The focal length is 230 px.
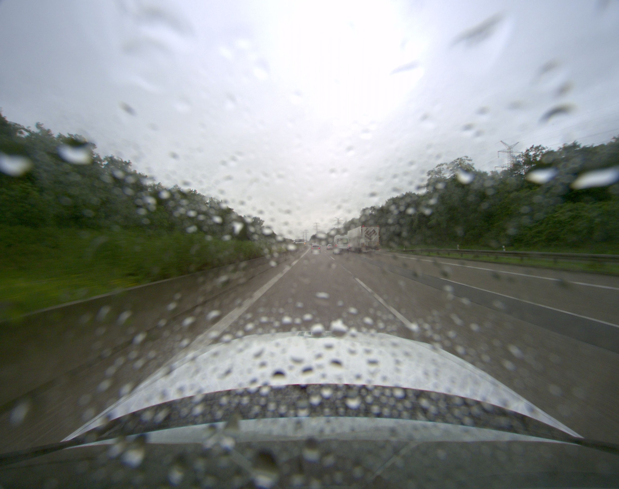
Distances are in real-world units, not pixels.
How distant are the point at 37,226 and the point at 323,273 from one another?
1406 inches

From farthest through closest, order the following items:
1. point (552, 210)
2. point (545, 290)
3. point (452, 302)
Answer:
point (552, 210)
point (545, 290)
point (452, 302)

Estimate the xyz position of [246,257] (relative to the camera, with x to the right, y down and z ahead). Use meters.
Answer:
(-3.02, 0.62, 10.42)

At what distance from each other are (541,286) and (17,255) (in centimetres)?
3614

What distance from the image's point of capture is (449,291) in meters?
7.17

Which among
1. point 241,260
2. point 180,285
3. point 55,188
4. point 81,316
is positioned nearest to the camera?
point 81,316

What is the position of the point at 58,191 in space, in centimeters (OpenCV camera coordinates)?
(-3512, -698, 3183)

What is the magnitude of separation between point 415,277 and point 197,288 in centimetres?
850

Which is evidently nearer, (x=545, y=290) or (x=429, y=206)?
(x=545, y=290)

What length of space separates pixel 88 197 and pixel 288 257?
3147 cm

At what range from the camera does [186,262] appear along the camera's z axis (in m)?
5.94

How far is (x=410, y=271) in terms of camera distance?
12249 mm

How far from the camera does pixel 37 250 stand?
2197 cm

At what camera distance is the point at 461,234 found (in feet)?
134

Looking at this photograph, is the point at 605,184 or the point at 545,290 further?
the point at 605,184

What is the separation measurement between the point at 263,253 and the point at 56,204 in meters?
35.4

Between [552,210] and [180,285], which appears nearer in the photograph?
[180,285]

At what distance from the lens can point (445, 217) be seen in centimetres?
4273

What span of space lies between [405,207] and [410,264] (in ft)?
156

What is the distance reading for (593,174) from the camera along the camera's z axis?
1260 inches

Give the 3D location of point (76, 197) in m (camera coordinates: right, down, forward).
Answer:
(-32.62, -6.17, 31.81)

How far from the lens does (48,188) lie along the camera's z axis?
102ft

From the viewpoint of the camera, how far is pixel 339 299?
250 inches
